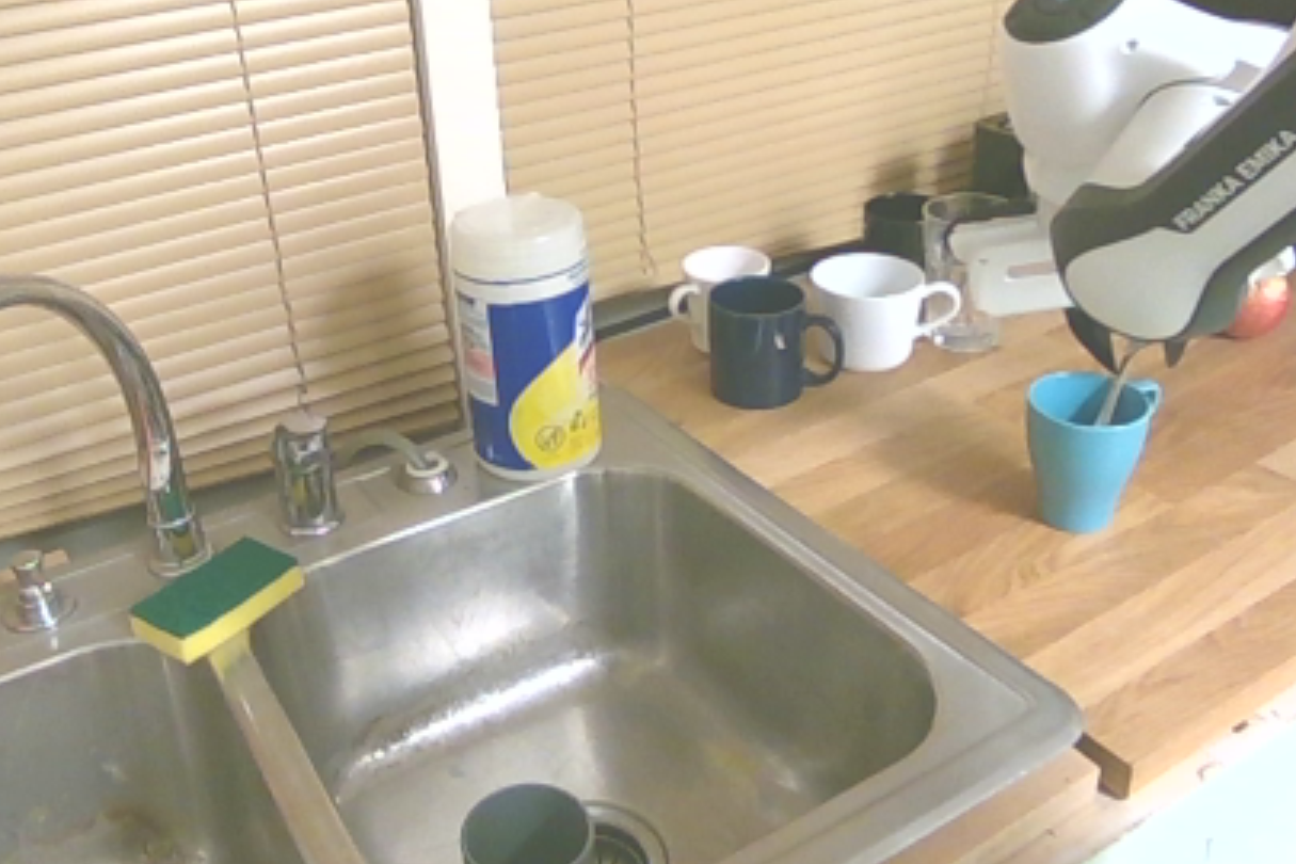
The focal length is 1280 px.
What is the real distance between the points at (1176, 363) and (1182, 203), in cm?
36.2
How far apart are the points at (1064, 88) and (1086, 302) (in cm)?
11.8
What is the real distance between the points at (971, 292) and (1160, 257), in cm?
25.7
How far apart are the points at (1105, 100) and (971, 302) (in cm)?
21.6
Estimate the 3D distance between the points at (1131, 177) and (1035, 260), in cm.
20.4
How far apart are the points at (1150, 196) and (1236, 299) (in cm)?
6.8
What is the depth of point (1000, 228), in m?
0.83
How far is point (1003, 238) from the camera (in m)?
0.83
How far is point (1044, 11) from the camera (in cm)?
68.8
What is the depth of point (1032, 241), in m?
0.82
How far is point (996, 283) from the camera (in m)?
0.85
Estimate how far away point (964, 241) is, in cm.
84.7
